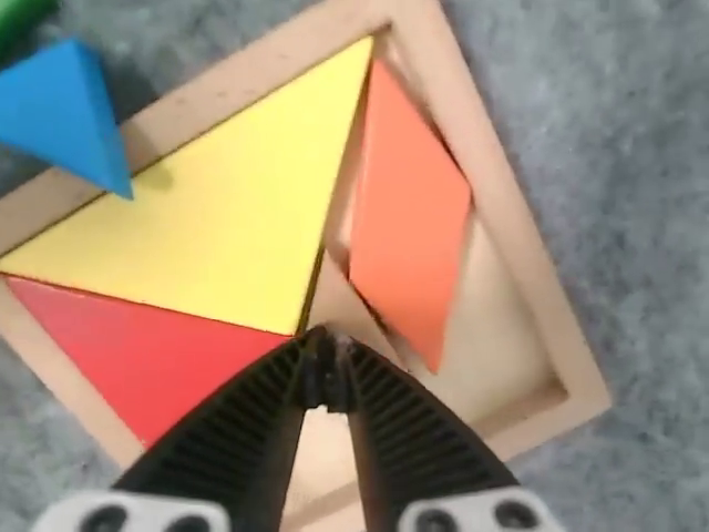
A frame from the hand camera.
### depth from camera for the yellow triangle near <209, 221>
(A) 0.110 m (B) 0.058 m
A

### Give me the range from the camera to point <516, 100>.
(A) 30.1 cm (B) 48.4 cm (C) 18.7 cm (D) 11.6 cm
D

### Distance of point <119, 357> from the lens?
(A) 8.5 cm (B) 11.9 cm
B

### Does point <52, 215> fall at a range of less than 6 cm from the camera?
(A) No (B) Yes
A

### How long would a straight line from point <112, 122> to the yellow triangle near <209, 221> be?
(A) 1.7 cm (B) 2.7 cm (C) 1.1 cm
B

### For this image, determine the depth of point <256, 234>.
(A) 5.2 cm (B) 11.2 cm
B

